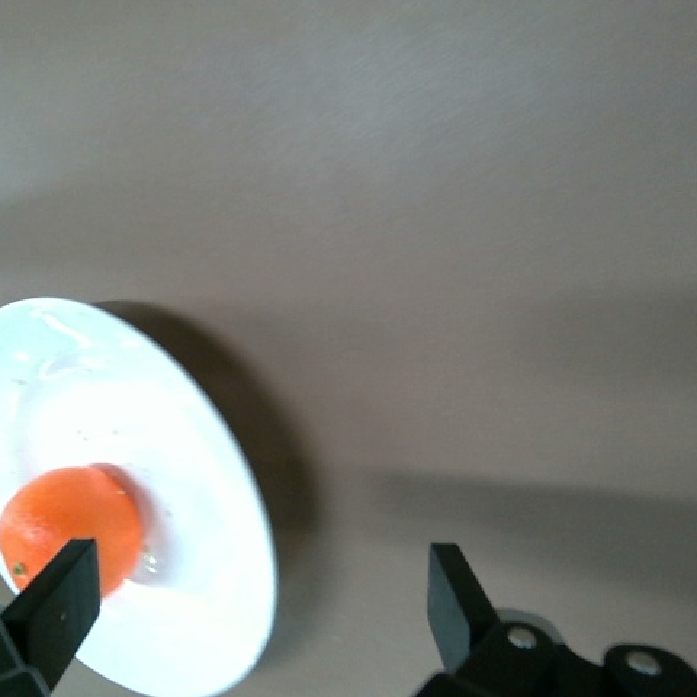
- the orange lateral offset from the jaws: 9.9 cm left
- distance, fingertips to the plate near (58, 385): 18.1 cm
- the orange forward separation from the fingertips along the approach axis: 9.9 cm
